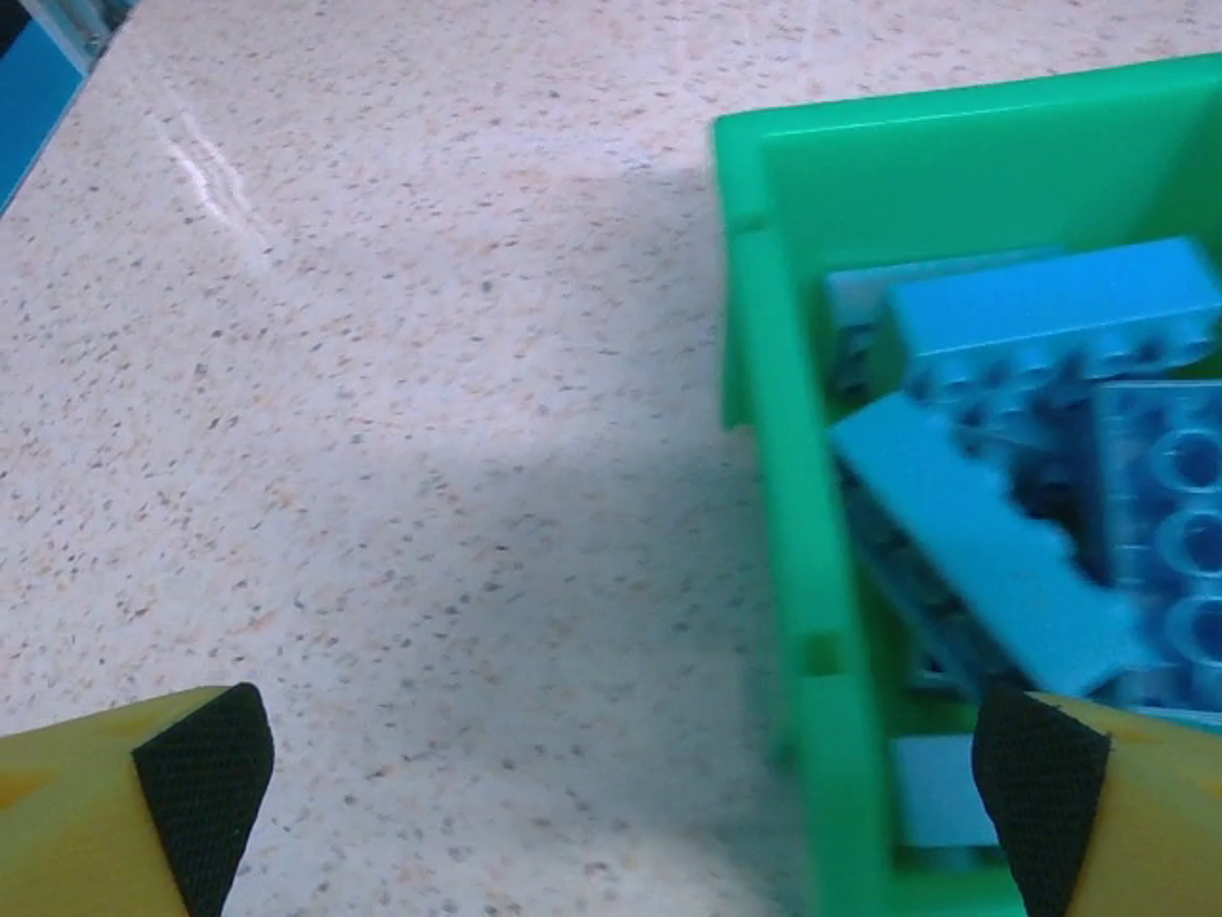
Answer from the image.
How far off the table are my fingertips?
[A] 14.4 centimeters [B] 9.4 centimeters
B
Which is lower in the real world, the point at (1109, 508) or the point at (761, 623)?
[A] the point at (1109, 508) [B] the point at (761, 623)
B
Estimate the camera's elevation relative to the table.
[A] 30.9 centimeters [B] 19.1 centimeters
B
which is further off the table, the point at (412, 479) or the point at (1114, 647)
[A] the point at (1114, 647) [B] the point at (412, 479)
A
